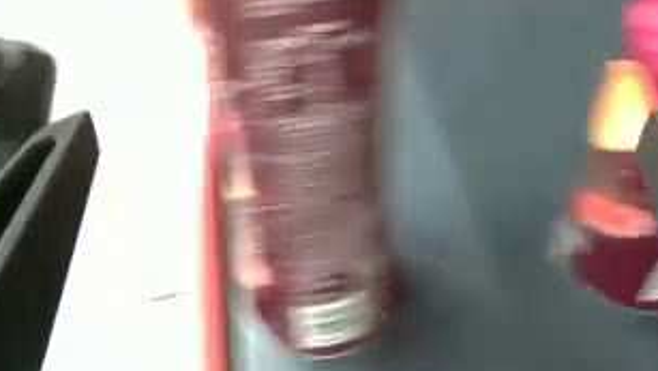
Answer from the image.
Nearer to camera: the spot at (311, 119), or the spot at (43, 213)?

spot at (43, 213)

Estimate how far from the lens the spot at (541, 234) is. (Unit: centimetres) Just the number.

30.7

Distance from the spot at (374, 301) to the spot at (466, 292) (centimetres)? Just the number.

4.2

How far is the spot at (440, 269) from me, looking through this camera (centimetres)? Just the number.

29.8

Estimate depth: the spot at (365, 52). (Unit: centimetres) Just the number.

18.5

Please tell me the depth of the spot at (466, 292) as seen from the camera. (Unit: centimetres) Just the number.

29.0

Tell me if the spot at (374, 301) is nearer to the camera than 14 cm.

nope

